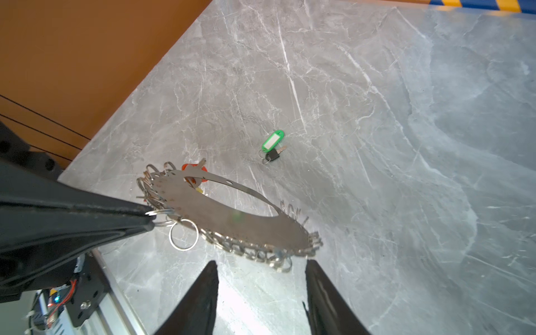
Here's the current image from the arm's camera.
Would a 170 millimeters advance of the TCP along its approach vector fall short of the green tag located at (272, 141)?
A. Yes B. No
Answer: A. Yes
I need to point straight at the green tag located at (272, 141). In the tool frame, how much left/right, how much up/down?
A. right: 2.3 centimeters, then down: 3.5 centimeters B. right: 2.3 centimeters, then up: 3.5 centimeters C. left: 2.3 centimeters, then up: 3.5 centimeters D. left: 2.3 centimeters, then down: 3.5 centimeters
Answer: A. right: 2.3 centimeters, then down: 3.5 centimeters
